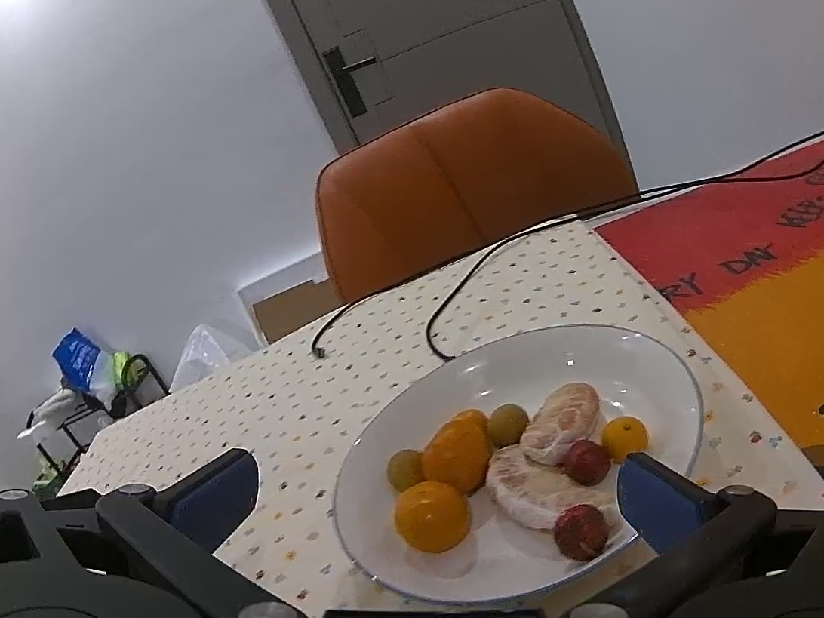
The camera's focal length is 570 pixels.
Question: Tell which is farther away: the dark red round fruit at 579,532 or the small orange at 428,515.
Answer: The small orange

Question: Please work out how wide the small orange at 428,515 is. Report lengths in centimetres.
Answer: 4 cm

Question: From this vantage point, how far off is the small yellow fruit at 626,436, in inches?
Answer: 11 in

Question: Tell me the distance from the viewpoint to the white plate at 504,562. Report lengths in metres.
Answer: 0.26 m

